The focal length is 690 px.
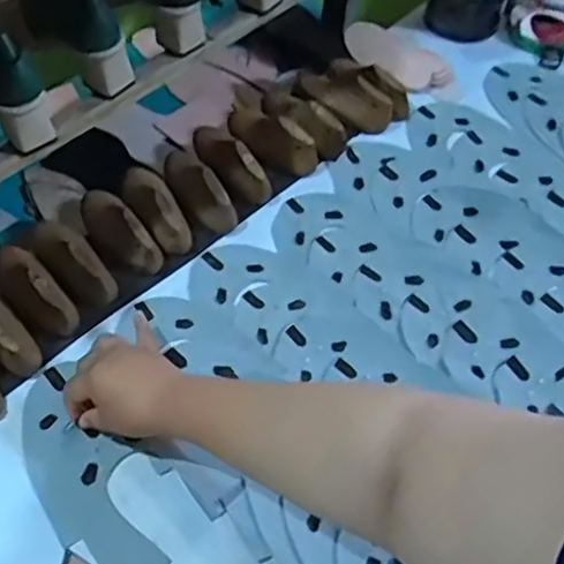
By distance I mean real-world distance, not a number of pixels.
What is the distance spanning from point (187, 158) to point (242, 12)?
8.16 inches

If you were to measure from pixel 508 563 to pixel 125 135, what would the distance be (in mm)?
851

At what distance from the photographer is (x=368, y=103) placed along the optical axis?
89.9 centimetres

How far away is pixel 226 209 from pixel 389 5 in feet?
3.63

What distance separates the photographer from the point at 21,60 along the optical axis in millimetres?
659

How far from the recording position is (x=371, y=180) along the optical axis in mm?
873

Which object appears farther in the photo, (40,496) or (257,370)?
(257,370)

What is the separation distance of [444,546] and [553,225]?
1.748 ft

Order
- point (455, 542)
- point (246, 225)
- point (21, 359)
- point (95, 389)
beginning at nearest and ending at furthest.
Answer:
point (455, 542) < point (95, 389) < point (21, 359) < point (246, 225)

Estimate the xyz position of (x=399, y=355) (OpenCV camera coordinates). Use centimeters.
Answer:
(12.4, 7.9, 73.9)

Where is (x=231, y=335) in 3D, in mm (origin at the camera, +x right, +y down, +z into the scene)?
(-55, 57, 739)

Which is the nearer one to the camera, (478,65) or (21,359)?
(21,359)

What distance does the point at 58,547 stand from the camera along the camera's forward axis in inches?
24.22

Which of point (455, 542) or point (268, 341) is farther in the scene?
point (268, 341)

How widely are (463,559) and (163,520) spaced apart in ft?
1.07

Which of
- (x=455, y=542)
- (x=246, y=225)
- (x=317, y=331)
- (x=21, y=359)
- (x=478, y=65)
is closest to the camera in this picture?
(x=455, y=542)

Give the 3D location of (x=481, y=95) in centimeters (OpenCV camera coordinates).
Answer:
(27.3, -25.6, 95.9)

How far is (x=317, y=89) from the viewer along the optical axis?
3.028ft

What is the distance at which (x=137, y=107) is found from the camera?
1.09 meters

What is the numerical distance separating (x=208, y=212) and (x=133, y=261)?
0.10 metres

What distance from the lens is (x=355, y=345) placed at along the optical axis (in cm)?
74.5

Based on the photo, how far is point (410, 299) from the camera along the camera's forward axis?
0.78 m

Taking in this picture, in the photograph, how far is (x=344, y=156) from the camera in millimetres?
870
